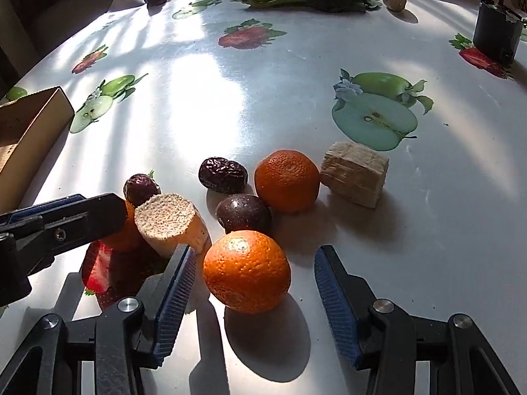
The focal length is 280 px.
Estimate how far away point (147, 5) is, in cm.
50.9
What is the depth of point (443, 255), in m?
0.112
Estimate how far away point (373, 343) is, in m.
0.061
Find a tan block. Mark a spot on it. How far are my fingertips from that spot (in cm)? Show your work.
Where the fingertips would meet: pixel (255, 255), depth ≈ 12.9 cm
Tan block: pixel (353, 170), depth ≈ 12.6 cm
Ahead = object depth − fingertip depth = 12.6 − 12.9 = -0.3 cm
Right of the fingertips ≈ 4.6 cm
Down from the fingertips ≈ -4.0 cm
Distance = √(ahead² + right² + down²) = √((-0.3)² + 4.6² + (-4.0)²) = 6.1 cm
